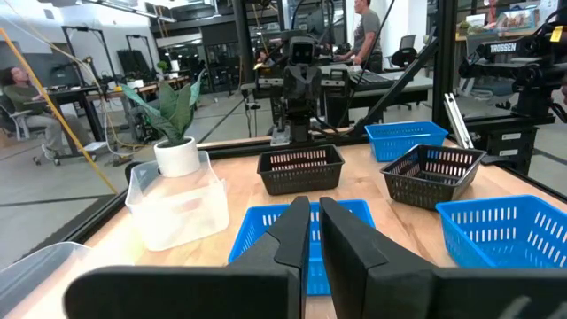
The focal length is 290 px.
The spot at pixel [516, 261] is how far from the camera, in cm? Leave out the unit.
31.4
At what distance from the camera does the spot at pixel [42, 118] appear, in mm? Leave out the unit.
3812
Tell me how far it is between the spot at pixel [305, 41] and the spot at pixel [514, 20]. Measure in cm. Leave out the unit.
382.5
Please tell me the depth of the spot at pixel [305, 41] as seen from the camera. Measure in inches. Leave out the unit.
22.1
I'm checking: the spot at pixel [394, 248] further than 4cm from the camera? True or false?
True.
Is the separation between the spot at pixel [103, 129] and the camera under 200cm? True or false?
False.
